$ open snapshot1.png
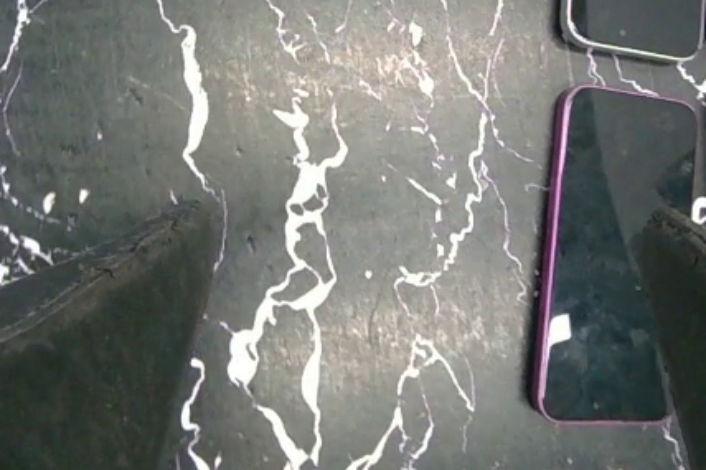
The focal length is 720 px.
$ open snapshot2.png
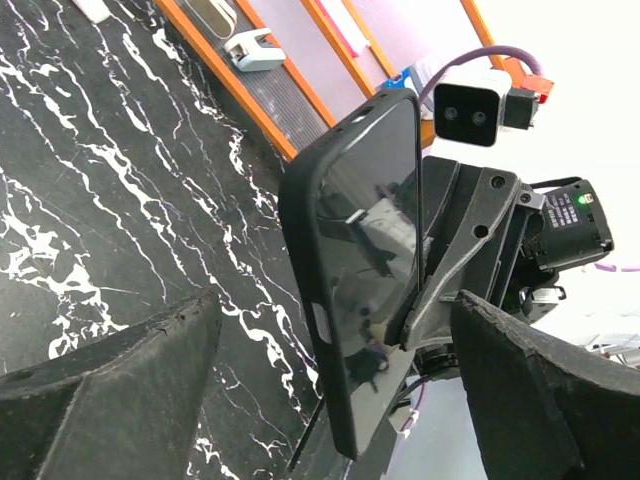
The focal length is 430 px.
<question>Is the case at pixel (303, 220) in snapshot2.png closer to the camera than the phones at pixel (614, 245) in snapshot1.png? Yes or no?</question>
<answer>Yes.</answer>
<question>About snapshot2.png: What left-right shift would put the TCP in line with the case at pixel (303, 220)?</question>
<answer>0.3 in to the left.</answer>
